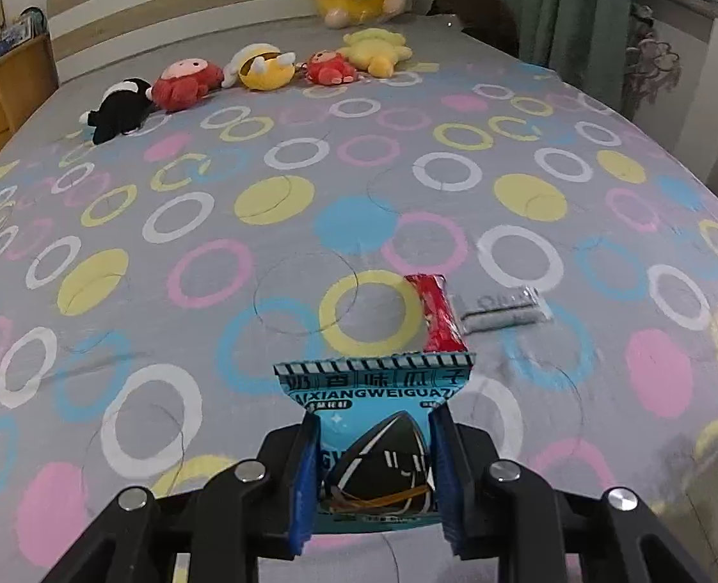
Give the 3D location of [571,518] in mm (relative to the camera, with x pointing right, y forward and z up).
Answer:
(44, 63, -47)

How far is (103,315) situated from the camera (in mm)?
379

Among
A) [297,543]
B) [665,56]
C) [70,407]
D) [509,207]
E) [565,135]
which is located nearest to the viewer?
[297,543]

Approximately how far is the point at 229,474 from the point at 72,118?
134.2 cm

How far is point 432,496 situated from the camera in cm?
8.8

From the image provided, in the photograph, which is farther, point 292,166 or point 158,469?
point 292,166

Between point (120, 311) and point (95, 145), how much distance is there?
2.010 ft

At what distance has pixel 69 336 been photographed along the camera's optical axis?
0.36 meters

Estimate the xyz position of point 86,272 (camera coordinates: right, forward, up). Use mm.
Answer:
(-360, 429, 26)

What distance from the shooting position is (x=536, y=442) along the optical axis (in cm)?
27.4

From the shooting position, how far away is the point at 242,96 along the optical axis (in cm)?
80.9

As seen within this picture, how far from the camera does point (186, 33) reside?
1394 mm

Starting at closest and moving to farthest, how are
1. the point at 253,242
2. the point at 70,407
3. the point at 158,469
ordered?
the point at 158,469 → the point at 70,407 → the point at 253,242

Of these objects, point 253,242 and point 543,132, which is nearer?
point 253,242

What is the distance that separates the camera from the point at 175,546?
6.3 centimetres

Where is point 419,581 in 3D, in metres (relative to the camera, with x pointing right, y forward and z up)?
(0.039, 0.212, -0.197)

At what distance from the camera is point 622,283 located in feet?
1.28

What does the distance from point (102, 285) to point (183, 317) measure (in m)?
0.15

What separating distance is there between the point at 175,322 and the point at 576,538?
1.276ft

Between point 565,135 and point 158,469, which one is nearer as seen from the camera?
point 158,469

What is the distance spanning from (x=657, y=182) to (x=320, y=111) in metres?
0.66

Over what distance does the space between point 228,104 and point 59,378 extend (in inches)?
27.08

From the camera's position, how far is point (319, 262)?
1.392ft
